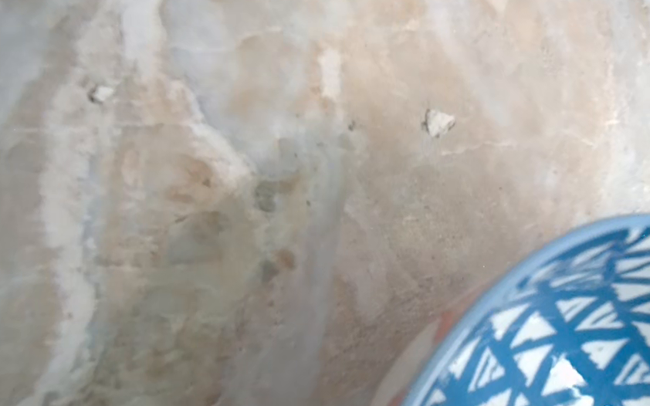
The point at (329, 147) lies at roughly 12cm from the camera.
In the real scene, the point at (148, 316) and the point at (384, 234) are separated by 5cm, point to point.
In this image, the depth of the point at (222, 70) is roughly 12cm.
